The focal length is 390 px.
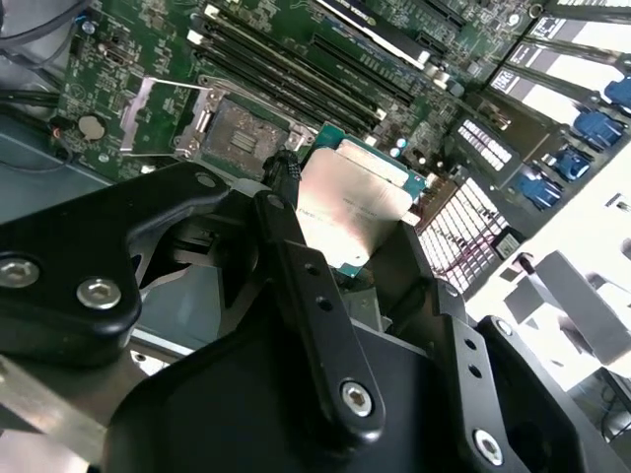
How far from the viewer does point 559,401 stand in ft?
0.300

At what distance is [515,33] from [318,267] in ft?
0.935

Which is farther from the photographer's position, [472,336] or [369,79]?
[369,79]

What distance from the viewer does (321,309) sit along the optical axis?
0.080 m

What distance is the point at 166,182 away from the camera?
100 mm

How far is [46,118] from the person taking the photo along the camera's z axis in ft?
1.102

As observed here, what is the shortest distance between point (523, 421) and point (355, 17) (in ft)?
0.686

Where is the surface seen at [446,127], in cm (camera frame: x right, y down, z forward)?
(10.9, -8.7, 32.1)

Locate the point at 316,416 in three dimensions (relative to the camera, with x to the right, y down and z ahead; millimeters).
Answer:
(0, 29, 61)

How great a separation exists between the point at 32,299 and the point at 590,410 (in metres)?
2.418

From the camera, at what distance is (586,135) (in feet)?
0.672

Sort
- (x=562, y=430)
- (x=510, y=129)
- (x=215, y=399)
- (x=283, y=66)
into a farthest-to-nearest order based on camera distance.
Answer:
(x=283, y=66) → (x=510, y=129) → (x=562, y=430) → (x=215, y=399)

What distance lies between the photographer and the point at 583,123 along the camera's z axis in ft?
0.670

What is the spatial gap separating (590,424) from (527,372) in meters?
0.016

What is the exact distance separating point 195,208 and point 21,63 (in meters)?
0.321

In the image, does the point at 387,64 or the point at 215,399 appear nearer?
the point at 215,399

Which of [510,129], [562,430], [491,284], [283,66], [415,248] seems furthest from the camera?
[283,66]

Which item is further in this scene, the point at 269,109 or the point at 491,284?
the point at 269,109

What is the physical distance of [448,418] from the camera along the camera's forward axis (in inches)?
2.95

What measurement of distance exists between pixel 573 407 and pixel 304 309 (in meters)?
0.071

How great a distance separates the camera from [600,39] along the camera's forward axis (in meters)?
0.285

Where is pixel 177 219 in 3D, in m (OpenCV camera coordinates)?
(-0.033, -0.003, 0.096)

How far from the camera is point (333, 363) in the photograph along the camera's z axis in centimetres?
6.8
